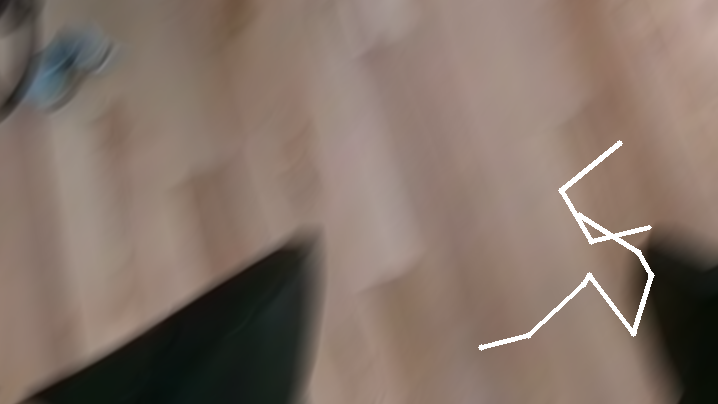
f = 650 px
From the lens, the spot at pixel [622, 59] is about 0.38 m away.
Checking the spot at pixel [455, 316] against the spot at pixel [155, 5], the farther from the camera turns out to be the spot at pixel [155, 5].
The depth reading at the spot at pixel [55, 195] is 0.45 m.
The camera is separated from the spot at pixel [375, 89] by 0.41 m.
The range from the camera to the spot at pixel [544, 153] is 0.38 m.
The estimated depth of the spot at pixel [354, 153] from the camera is 0.41 m.
